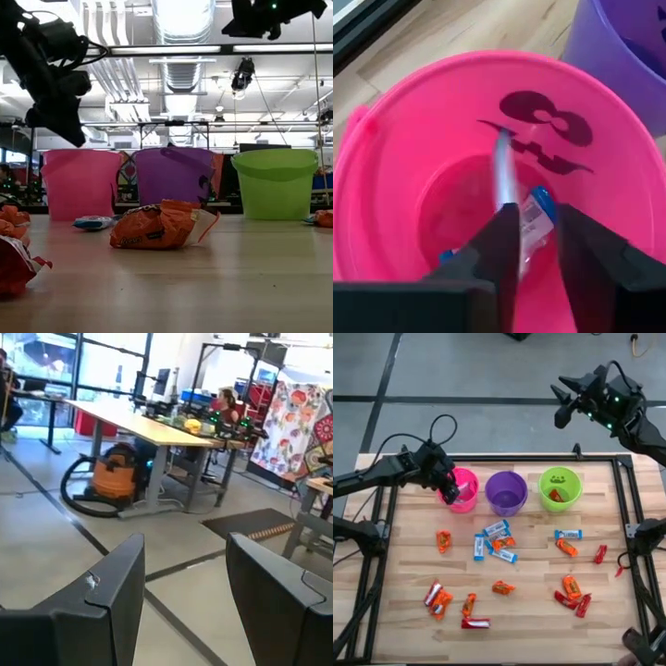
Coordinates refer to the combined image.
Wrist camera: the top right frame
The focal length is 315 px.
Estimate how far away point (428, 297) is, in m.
0.04
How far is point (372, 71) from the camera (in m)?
0.26
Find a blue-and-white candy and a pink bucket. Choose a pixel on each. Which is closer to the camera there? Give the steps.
Blue-and-white candy: pixel (539, 205), depth ≈ 23.1 cm
Pink bucket: pixel (391, 130), depth ≈ 14.5 cm
Comparison: 14.5 < 23.1
Answer: pink bucket
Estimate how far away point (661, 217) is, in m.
0.14
